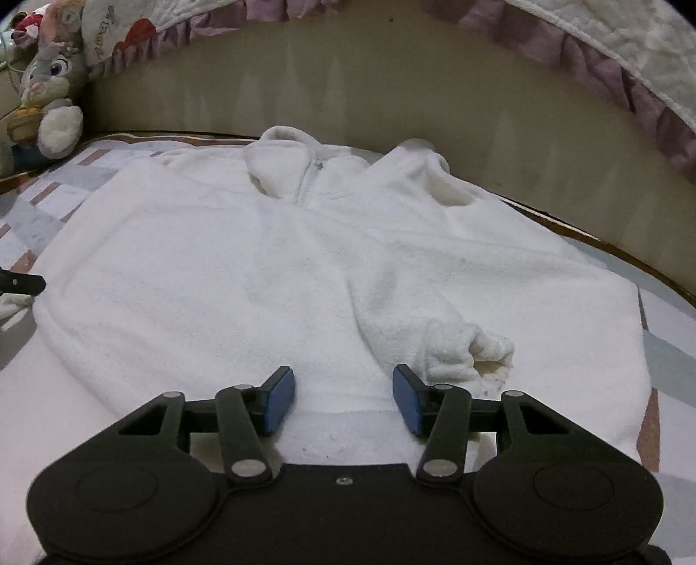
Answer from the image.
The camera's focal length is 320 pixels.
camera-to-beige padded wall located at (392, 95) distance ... 30.0 centimetres
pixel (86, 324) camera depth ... 15.9 centimetres
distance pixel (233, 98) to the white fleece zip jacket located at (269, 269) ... 36.4 centimetres
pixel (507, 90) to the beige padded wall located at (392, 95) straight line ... 12.5 centimetres
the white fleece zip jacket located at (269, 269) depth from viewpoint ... 19.3 centimetres
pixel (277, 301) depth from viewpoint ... 17.1 centimetres
